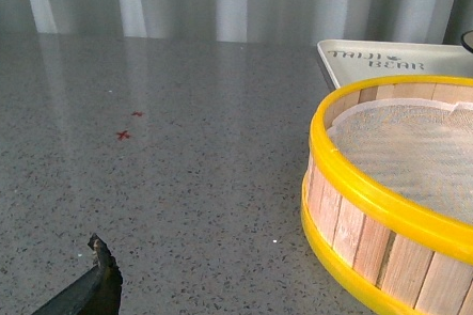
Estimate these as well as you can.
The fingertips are ten centimetres off the table.
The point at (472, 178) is three centimetres above the table.
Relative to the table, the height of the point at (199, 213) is zero centimetres.
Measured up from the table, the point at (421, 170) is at three centimetres.
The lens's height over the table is seventeen centimetres.
